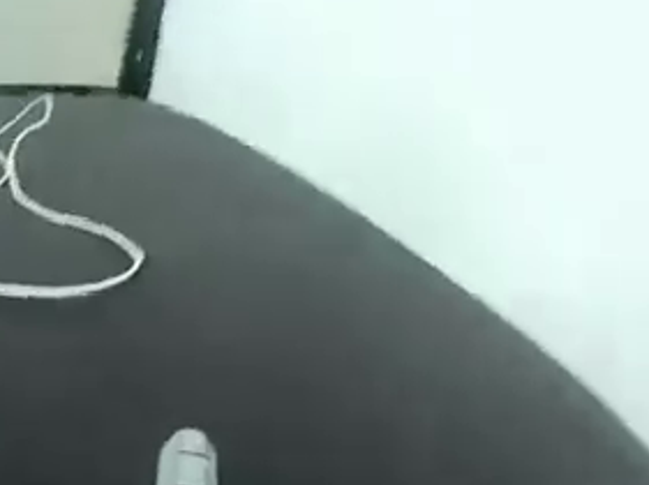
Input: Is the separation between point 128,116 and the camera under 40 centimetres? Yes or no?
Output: no
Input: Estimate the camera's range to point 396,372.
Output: 27.7 centimetres
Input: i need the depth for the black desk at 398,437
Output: 22.4 centimetres
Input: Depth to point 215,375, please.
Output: 21.6 centimetres
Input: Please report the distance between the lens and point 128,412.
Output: 17.4 centimetres
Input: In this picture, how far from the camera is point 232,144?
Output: 66.9 centimetres
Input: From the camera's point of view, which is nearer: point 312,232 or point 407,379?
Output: point 407,379
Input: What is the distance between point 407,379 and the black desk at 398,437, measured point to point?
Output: 5.4 centimetres
